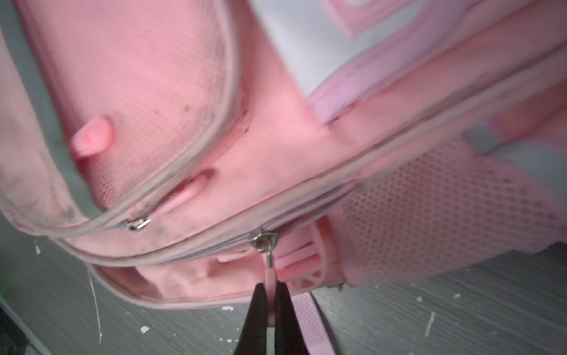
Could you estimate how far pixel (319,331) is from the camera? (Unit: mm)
~154 mm.

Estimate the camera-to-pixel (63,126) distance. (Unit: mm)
~92 mm.

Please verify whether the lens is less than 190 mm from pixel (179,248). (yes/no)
Yes.

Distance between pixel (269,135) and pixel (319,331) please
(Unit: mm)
~154 mm.

